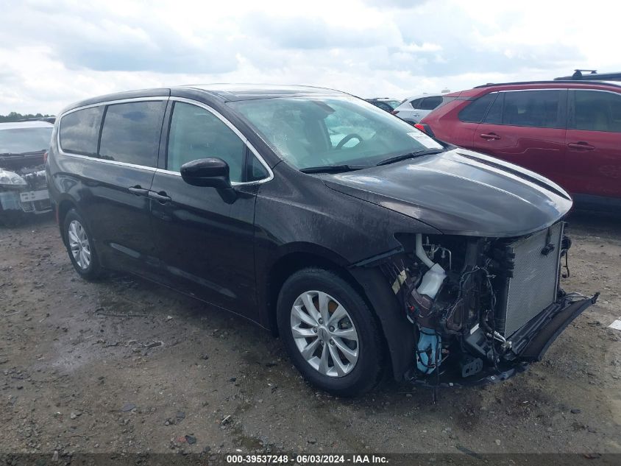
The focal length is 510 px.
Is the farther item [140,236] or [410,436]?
[140,236]

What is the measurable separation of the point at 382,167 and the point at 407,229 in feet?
2.59

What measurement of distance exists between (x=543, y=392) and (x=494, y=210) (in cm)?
119

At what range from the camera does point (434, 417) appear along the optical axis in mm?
2876

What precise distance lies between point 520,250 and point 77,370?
9.89 feet

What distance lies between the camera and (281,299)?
3.12 m

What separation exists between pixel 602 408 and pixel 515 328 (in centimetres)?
65

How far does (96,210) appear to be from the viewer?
4615 mm

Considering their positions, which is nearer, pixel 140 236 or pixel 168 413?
pixel 168 413

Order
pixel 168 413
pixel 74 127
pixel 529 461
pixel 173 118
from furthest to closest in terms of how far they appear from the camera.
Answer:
pixel 74 127, pixel 173 118, pixel 168 413, pixel 529 461

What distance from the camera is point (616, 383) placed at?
3.08m

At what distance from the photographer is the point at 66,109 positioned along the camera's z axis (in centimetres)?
535

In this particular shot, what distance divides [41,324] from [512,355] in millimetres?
3762

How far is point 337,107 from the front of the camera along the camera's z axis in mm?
3976

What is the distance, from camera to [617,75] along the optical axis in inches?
321

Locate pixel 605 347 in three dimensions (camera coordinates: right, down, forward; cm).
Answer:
(200, 78, 347)

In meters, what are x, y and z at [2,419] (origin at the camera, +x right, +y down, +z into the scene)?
(-1.84, 1.12, 3.06)

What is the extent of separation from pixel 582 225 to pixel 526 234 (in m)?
4.23

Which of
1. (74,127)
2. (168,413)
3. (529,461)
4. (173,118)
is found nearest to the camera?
(529,461)

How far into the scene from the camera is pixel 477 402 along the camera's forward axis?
2.97 meters

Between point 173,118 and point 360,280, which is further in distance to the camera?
point 173,118

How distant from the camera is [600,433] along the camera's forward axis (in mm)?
2665

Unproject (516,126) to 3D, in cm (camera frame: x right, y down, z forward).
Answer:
(255, -132, 635)
